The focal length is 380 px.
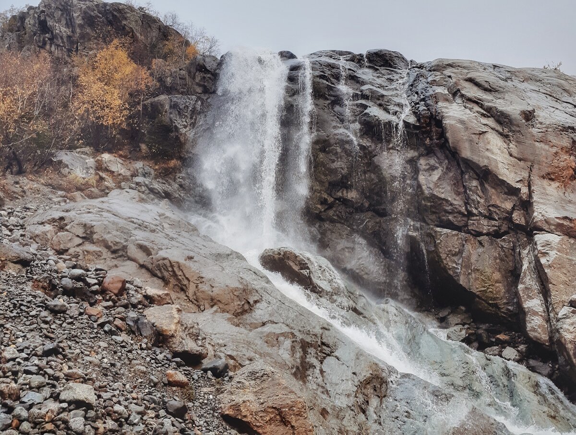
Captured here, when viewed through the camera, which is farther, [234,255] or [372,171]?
[372,171]

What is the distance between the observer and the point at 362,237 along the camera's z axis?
1980cm

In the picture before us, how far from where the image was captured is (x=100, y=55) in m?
23.6

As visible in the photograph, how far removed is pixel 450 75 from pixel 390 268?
1144 cm

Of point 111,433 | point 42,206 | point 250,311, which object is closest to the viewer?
point 111,433

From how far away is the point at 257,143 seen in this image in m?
22.1

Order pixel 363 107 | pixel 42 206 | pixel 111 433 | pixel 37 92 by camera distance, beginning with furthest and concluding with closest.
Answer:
pixel 363 107 > pixel 37 92 > pixel 42 206 > pixel 111 433

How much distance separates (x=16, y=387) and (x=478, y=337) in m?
16.9

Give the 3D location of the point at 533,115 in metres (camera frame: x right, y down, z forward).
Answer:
(11.78, -4.91, 18.14)

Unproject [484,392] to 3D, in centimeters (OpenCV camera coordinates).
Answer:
(582, 519, 1121)

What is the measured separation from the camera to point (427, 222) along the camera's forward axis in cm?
1795

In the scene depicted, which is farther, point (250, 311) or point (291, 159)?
point (291, 159)

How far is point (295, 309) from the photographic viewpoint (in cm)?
1021

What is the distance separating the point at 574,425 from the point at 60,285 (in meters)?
14.0

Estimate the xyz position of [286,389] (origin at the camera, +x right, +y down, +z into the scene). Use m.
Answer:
(-0.02, 2.90, 6.36)

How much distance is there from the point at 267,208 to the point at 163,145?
707 cm

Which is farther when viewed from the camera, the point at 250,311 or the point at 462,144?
the point at 462,144

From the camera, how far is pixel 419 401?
8.84 meters

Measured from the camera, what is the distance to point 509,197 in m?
16.8

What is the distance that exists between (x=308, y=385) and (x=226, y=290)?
10.1ft

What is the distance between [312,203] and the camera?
2041cm

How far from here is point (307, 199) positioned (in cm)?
2050

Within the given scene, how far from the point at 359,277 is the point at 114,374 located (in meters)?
14.7
